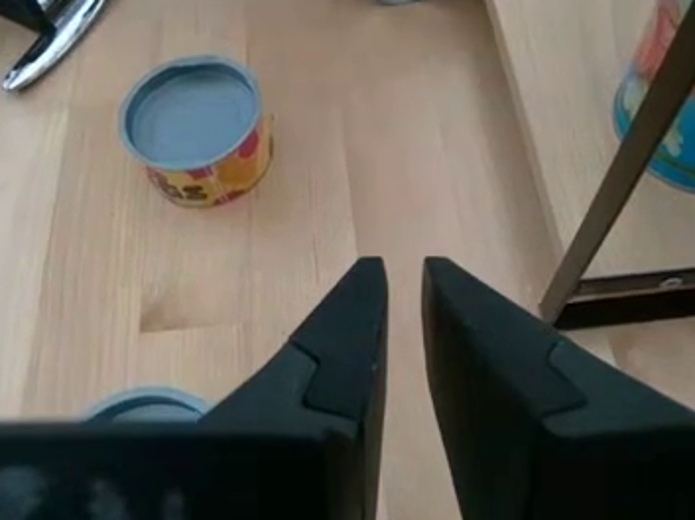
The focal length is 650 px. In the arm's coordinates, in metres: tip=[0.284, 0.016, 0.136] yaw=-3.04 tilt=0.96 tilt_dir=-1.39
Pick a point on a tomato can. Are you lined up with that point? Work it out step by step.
Tomato can: at (197, 134)
Spot straight below the gripper: (423, 467)
Offset right in the picture ≈ -0.092 m
Offset up in the picture ≈ 0.134 m
Picture right, in the arm's axes = (cos(yaw), sin(yaw)) = (cos(-3.04), sin(-3.04)) = (-0.995, -0.101)
Picture up, in the arm's axes = (-sin(yaw), cos(yaw)) = (0.101, -0.995)
Move = offset right × picture right + offset up × picture up = -0.092 × (-0.995, -0.101) + 0.134 × (0.101, -0.995) = (0.105, -0.124) m
New position = tip + move = (0.284, 0.016) + (0.105, -0.124) = (0.389, -0.108) m
Length of the move = √(0.105² + (-0.124)²) = 0.162 m
Lined up (within 0.02 m)? 0.162 ≥ 0.02, so no
